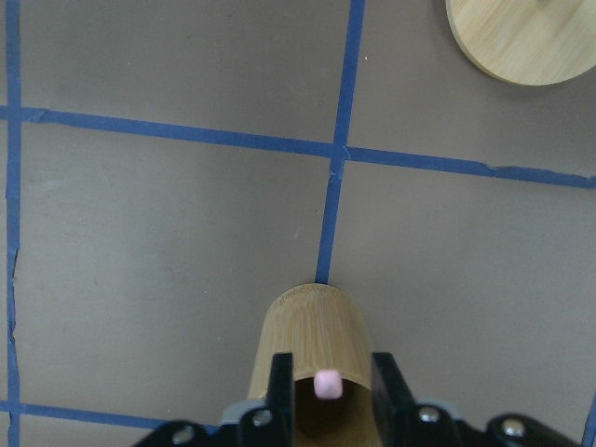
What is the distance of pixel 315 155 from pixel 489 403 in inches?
9.70

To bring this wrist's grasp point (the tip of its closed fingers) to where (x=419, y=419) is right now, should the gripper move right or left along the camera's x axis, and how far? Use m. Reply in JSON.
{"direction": "right", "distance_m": 0.019}

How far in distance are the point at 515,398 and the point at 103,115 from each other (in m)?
0.39

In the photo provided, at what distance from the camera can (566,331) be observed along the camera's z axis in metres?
0.34

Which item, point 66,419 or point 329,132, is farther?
point 66,419

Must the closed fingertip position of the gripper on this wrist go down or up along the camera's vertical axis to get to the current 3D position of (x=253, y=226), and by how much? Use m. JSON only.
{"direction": "up", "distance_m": 0.055}

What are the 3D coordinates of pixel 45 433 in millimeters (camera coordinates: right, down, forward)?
(-215, 177, 362)

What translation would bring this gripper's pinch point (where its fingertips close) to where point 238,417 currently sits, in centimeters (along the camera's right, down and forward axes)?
(-2.8, -0.5, -4.3)

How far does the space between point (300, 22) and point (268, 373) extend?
0.754 ft

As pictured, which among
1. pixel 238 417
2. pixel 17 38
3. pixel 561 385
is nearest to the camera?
pixel 238 417

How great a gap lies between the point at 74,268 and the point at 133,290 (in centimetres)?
4.8

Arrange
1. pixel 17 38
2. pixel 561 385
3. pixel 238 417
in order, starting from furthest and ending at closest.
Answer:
1. pixel 561 385
2. pixel 17 38
3. pixel 238 417

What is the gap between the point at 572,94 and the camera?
0.31 m

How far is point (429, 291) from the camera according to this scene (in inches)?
13.18

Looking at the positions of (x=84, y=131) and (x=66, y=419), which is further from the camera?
(x=66, y=419)

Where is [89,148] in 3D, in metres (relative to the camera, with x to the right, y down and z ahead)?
(-0.154, -0.055, 0.317)

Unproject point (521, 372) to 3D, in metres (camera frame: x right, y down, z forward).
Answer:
(0.178, 0.120, 0.347)

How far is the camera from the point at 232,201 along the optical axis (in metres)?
0.32

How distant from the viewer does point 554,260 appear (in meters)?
0.33

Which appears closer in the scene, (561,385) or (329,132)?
(329,132)

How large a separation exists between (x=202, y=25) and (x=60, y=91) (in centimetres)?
11.3

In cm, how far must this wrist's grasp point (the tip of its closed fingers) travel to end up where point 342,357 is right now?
6.9

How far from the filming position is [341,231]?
12.86 inches

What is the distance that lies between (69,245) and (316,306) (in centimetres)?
19.5

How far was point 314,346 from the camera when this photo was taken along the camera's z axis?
0.24m

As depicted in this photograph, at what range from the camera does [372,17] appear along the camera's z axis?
0.30 meters

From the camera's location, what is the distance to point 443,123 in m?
0.31
